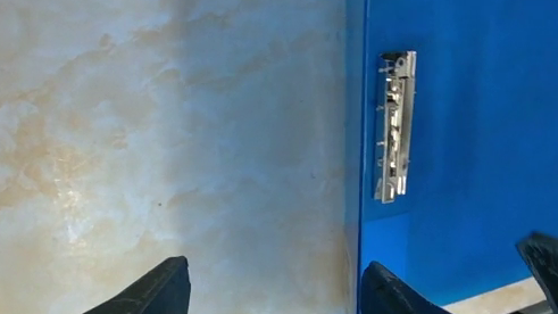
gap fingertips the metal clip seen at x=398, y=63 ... 0.221 m
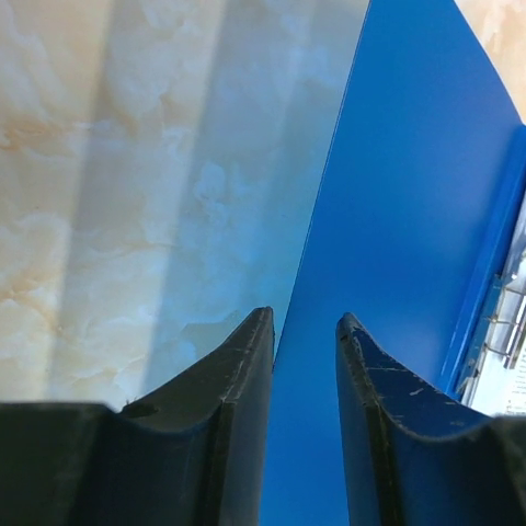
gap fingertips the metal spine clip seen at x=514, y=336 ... 0.266 m
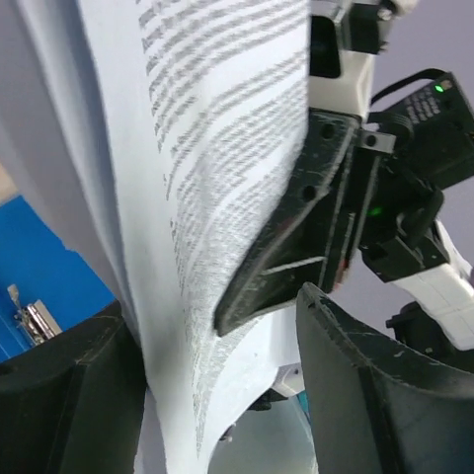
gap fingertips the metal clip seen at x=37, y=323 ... 0.374 m
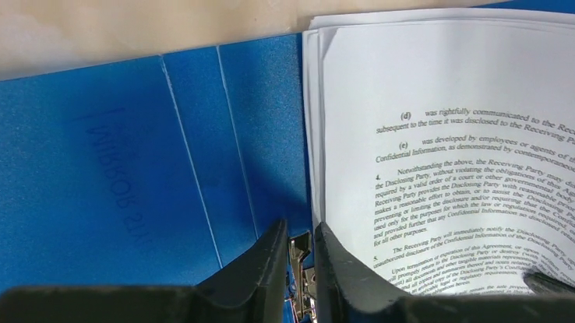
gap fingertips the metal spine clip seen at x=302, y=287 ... 0.037 m
